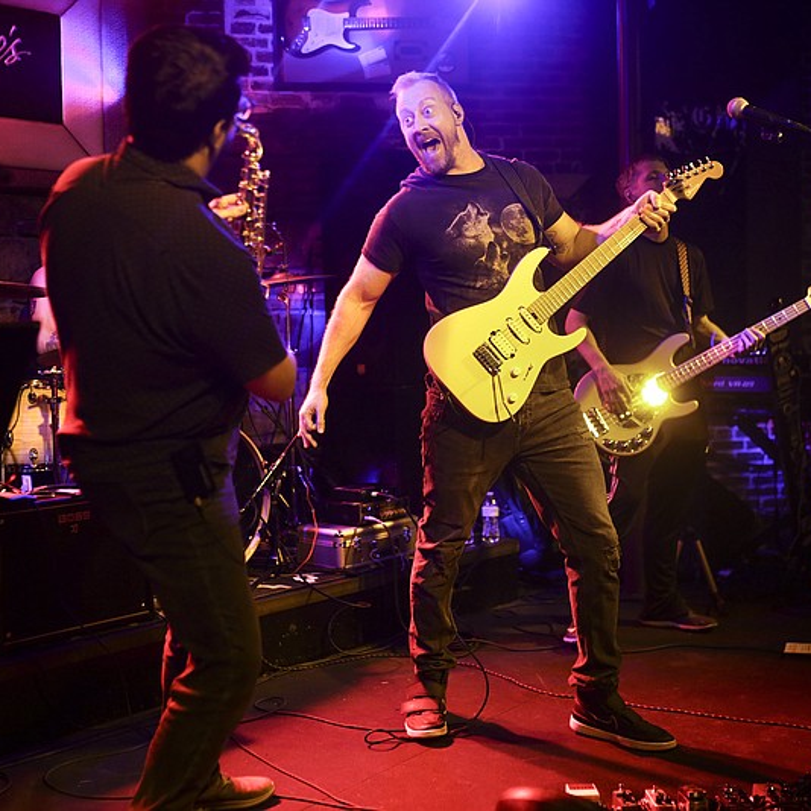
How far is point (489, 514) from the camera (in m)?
6.168
